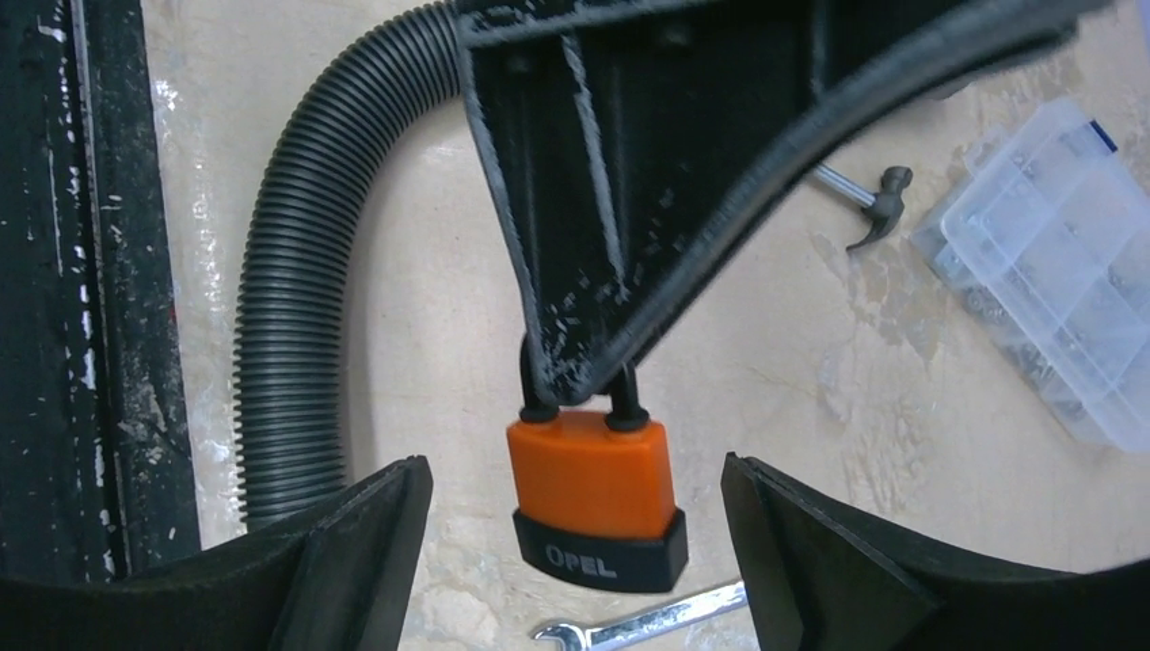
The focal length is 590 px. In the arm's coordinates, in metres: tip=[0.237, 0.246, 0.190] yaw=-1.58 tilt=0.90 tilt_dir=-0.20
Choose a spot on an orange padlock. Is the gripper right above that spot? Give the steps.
Orange padlock: at (594, 488)
Spot straight below the gripper: (576, 477)
Gap right in the picture ≈ 0.004 m
Gap up in the picture ≈ -0.002 m
Picture right, in the arm's axes = (cos(yaw), sin(yaw)) = (cos(-1.58), sin(-1.58)) = (-0.009, -1.000)
Picture up, in the arm's axes = (-sin(yaw), cos(yaw)) = (1.000, -0.009)
Move = gap right * picture right + gap up * picture up = 0.004 * (-0.009, -1.000) + (-0.002) * (1.000, -0.009) = (-0.002, -0.004) m
Goal = tip + move = (0.237, 0.246) + (-0.002, -0.004) = (0.235, 0.242) m
Length of the move = sqrt((-0.002)^2 + (-0.004)^2) = 0.004 m
Lined up (within 0.02 m)? 0.004 < 0.02, so yes
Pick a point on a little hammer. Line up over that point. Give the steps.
Little hammer: at (882, 204)
Spot straight below the gripper: (576, 477)
Gap right in the picture ≈ 0.240 m
Gap up in the picture ≈ 0.150 m
Picture right, in the arm's axes = (cos(yaw), sin(yaw)) = (cos(-1.58), sin(-1.58)) = (-0.009, -1.000)
Picture up, in the arm's axes = (-sin(yaw), cos(yaw)) = (1.000, -0.009)
Move = gap right * picture right + gap up * picture up = 0.240 * (-0.009, -1.000) + 0.150 * (1.000, -0.009) = (0.148, -0.241) m
Goal = tip + move = (0.237, 0.246) + (0.148, -0.241) = (0.385, 0.005) m
Length of the move = sqrt(0.148^2 + (-0.241)^2) = 0.283 m
Already lined up (within 0.02 m)? 0.283 >= 0.02, so no
